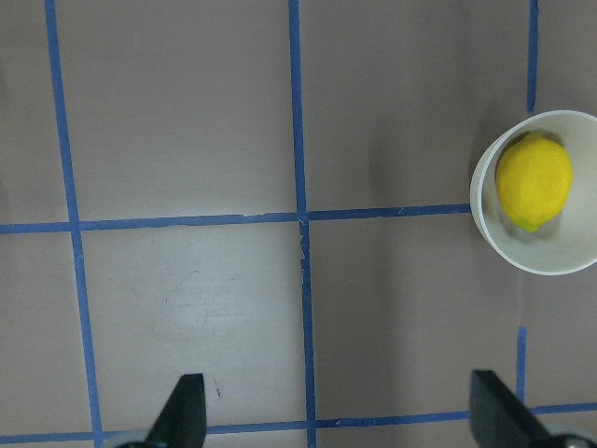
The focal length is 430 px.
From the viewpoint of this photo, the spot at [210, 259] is 0.462 meters away.
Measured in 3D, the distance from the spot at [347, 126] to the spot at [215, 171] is 0.144 meters.
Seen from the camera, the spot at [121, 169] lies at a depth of 0.445 meters.
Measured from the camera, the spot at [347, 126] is 0.446 meters away.
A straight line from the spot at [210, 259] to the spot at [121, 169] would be 0.130 meters long.
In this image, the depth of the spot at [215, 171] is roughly 0.448 meters.
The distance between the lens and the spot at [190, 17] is 0.426 meters.
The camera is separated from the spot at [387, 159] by 0.453 meters.
